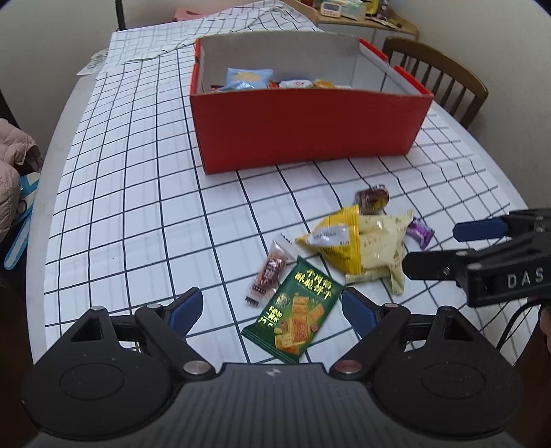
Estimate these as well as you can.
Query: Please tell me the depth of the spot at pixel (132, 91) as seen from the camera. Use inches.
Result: 16.7 in
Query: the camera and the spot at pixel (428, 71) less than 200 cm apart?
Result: yes
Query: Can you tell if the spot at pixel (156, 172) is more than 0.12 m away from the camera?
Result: yes
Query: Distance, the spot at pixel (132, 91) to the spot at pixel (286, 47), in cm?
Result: 32.3 cm
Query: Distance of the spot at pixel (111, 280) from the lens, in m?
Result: 0.223 m
